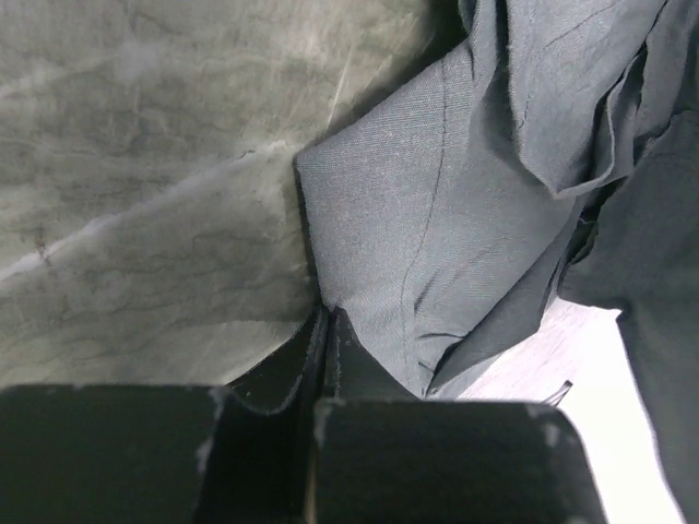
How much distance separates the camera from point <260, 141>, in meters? Depth: 0.099 m.
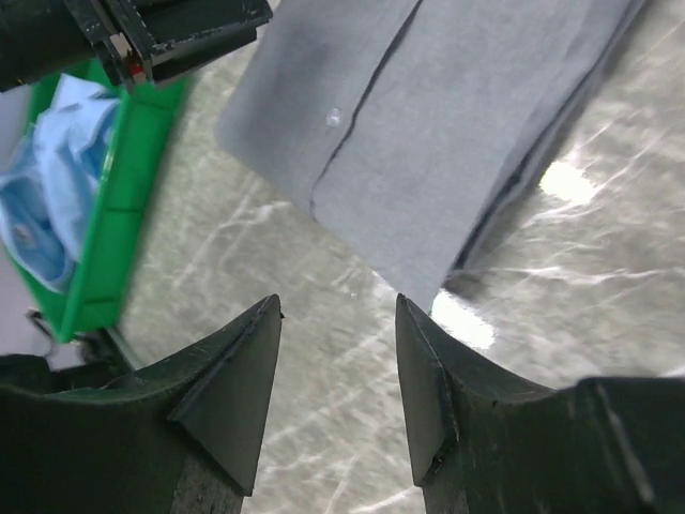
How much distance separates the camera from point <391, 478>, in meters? Depth: 0.312 m.
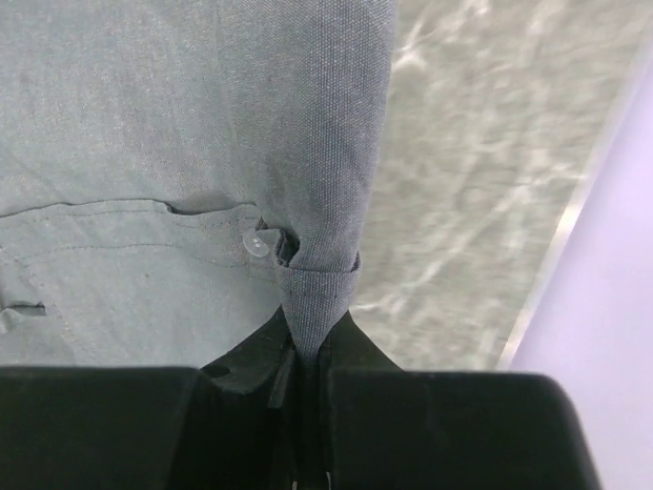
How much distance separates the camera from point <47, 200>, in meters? Depth: 0.200 m.
